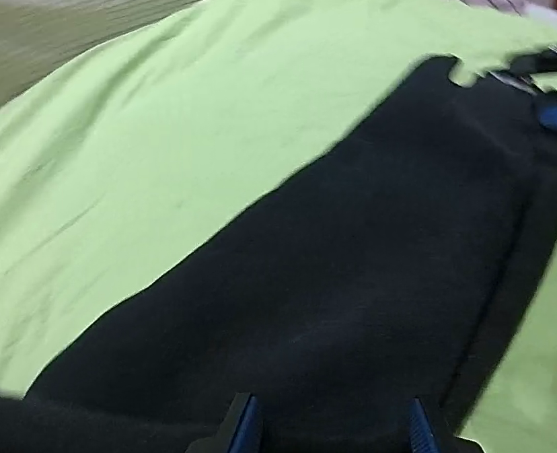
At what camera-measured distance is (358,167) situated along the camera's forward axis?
27.0 cm

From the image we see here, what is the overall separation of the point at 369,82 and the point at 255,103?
99mm

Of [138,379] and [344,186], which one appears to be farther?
[344,186]

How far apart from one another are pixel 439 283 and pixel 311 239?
0.07m

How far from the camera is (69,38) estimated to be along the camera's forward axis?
50.1 cm

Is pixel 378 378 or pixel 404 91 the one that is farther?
pixel 404 91

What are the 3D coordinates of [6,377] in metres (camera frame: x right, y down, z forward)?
(-0.195, 0.093, 0.231)

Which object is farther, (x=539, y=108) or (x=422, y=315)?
(x=539, y=108)

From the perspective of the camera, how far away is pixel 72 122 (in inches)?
14.39

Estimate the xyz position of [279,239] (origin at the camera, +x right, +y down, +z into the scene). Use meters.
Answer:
(0.001, 0.007, 0.232)

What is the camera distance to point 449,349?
17.7 centimetres

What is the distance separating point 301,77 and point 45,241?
25.5cm

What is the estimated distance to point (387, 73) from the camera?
1.165 ft

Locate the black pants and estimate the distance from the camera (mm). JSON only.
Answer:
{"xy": [317, 276], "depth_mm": 212}

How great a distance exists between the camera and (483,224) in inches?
8.66

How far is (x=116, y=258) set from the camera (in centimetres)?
27.6

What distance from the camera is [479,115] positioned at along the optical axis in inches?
11.23

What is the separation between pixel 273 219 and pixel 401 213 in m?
0.07
